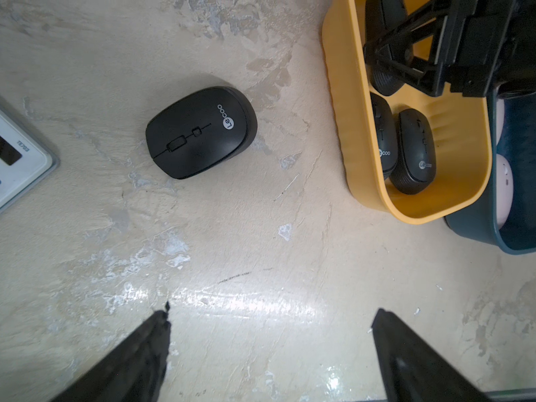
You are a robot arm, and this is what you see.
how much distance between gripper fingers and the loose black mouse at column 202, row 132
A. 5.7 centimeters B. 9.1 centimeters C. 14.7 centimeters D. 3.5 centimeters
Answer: C
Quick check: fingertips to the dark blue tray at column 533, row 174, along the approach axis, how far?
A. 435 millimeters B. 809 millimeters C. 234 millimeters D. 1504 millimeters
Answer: C
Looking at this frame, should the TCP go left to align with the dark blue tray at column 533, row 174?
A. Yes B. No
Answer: B
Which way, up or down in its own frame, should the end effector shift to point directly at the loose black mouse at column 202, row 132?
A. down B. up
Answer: B
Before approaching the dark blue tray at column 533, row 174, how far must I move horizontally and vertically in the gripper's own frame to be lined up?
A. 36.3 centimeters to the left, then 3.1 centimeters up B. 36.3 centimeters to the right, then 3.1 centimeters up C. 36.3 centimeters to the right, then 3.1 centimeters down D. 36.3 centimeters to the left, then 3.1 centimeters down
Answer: C
